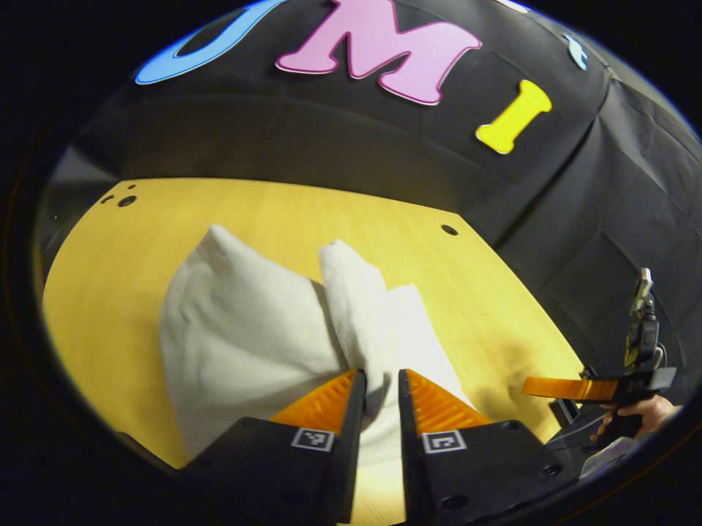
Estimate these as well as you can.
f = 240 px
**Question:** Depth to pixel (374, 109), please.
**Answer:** approximately 35.4 cm

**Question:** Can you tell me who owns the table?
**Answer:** No, I can't tell from the photo

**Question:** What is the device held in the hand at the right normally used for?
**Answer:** Gripping and picking up objects

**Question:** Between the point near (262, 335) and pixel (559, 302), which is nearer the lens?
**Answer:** the point near (262, 335)

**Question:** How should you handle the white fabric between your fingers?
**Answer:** I should hold it gently but firmly and move slowly so it doesn't slip or bunch up.

